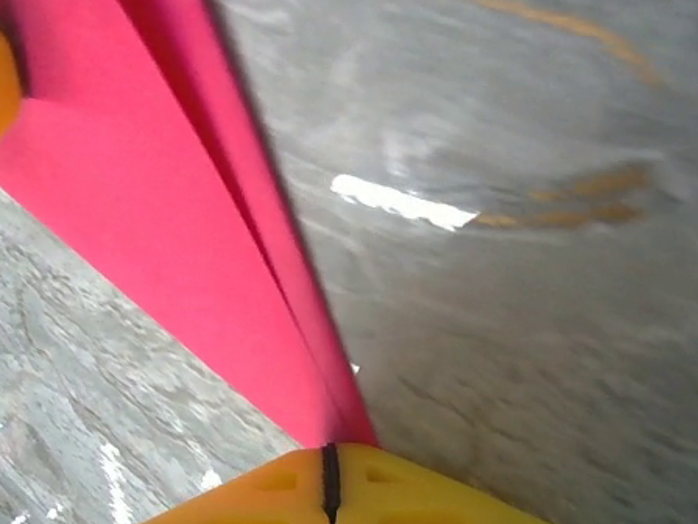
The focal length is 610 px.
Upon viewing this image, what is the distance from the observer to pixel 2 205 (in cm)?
12.4

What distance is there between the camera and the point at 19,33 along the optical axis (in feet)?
0.301

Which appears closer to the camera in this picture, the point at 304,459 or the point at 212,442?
the point at 304,459

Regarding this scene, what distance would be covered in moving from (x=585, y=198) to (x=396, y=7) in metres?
0.026

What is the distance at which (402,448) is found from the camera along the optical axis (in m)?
0.086

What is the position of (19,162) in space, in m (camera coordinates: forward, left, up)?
(0.109, 0.061, 0.018)

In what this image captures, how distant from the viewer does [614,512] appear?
2.78 inches

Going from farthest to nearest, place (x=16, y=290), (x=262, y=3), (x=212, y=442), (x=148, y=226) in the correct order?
(x=16, y=290) → (x=212, y=442) → (x=148, y=226) → (x=262, y=3)

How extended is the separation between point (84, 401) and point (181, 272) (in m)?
0.068

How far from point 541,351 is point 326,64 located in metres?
0.039

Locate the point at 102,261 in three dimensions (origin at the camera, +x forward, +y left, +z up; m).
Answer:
(0.109, 0.045, 0.000)

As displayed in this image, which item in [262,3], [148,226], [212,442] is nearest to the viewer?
[262,3]

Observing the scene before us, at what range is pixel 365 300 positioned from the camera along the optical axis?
78mm

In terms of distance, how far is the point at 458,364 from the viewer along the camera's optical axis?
0.242 ft

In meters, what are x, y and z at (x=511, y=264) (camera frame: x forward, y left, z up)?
(0.064, -0.017, 0.000)

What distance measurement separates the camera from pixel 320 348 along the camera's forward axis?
3.37 inches

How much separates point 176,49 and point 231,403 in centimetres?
6.0

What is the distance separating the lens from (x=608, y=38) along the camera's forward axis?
0.050 meters

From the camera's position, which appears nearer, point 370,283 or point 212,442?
point 370,283

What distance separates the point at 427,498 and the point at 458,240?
3.2 cm

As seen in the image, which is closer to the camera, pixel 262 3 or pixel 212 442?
pixel 262 3

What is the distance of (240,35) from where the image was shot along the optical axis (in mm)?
70

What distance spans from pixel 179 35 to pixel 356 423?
0.058m
